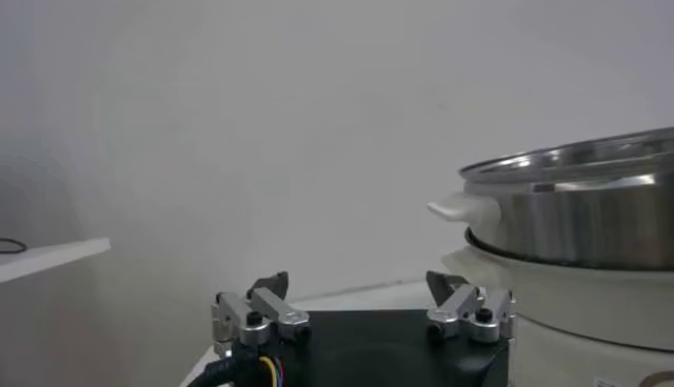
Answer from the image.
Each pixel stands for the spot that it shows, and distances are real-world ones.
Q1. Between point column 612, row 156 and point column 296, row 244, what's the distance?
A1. approx 0.519 m

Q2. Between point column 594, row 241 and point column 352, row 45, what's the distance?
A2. approx 0.534 m

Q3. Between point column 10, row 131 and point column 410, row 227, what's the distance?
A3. approx 0.820 m

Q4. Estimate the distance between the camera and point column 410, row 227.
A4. Depth: 0.675 m.

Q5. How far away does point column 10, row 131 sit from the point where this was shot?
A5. Close to 0.691 m.

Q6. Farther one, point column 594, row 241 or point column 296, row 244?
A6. Point column 296, row 244 is deeper.

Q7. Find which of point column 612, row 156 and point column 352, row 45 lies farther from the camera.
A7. Point column 352, row 45 is farther.

